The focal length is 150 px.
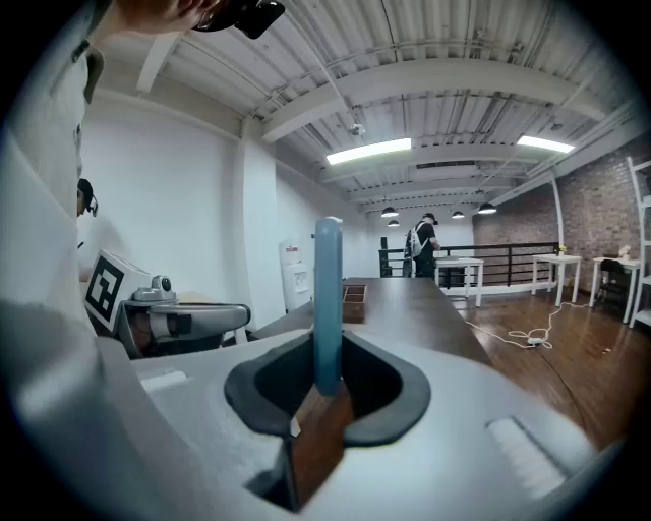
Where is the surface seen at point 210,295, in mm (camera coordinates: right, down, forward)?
(-1319, 432, 1428)

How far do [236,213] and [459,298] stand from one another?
401.3 cm

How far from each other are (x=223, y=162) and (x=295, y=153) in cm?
152.4

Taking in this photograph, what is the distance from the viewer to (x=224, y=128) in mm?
1369

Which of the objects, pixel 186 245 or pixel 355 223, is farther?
pixel 355 223

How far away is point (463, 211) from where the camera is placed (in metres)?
4.64

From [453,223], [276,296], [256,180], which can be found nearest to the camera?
[256,180]

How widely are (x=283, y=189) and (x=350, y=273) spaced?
3430 millimetres

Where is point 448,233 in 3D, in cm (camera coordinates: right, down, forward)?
(447.1, -87.0, 495.0)

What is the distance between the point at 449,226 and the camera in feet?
16.12

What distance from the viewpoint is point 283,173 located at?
2482 mm

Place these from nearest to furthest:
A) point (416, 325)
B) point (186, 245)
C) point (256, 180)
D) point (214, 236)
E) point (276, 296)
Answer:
point (416, 325) < point (186, 245) < point (214, 236) < point (256, 180) < point (276, 296)

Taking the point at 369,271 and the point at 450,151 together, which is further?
the point at 369,271

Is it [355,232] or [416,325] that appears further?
[355,232]

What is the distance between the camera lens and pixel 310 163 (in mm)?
3048

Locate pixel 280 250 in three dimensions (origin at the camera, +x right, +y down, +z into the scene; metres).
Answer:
(-0.780, -0.092, 2.375)

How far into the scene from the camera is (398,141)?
5.345 ft

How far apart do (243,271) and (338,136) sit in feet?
8.57

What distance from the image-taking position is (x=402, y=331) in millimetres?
512

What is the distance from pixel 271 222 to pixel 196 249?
0.98 metres

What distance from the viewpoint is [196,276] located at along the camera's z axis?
4.318ft

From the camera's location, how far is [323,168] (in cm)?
332.5

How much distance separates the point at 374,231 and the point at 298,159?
167.02 inches
